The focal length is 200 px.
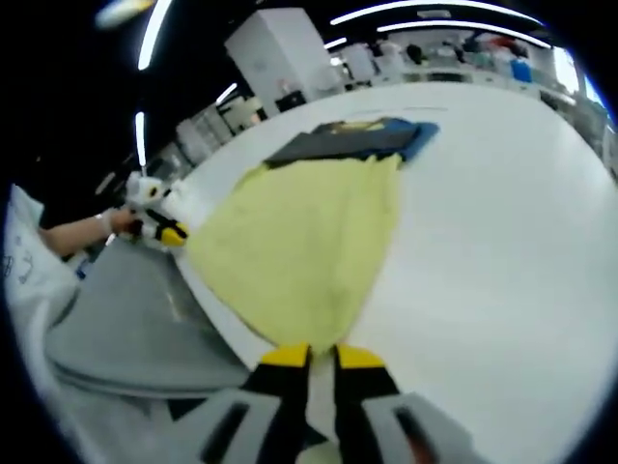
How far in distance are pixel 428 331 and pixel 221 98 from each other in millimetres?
6418

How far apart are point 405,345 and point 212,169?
1.018 m

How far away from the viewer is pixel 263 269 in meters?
0.196

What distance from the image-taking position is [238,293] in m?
0.189

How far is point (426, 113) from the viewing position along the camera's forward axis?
1.074ft

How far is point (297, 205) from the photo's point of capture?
0.795ft

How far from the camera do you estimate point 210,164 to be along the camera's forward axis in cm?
101.8

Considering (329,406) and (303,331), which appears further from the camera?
(303,331)

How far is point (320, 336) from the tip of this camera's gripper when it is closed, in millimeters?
11

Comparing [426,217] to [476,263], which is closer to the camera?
[476,263]

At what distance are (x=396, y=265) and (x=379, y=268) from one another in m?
0.013

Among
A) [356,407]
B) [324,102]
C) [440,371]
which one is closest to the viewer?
[356,407]

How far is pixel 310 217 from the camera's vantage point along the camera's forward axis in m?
0.215

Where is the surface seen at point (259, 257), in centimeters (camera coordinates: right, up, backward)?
(-6.4, -0.7, -21.1)

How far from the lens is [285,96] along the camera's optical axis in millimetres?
2188

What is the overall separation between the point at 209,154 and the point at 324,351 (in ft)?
20.949

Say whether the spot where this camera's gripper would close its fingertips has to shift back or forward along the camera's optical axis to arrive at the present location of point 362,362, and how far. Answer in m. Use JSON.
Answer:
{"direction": "back", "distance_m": 0.040}

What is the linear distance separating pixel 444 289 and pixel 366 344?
64 millimetres

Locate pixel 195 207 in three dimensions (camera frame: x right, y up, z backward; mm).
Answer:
(-360, 127, -502)

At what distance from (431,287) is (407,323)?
3.0 centimetres

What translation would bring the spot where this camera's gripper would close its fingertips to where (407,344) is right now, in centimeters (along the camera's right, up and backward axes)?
(4.3, -0.1, 2.3)

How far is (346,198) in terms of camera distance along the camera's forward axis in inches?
8.26

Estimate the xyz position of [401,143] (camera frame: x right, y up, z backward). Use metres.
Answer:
(0.111, 0.145, -0.230)

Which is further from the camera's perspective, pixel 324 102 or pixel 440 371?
pixel 324 102

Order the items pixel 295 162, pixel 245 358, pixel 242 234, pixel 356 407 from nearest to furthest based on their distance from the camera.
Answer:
pixel 356 407
pixel 245 358
pixel 242 234
pixel 295 162

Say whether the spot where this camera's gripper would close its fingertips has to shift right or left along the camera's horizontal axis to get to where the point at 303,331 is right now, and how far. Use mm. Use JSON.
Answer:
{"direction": "left", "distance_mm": 22}

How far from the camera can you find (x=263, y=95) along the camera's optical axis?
8.176 feet
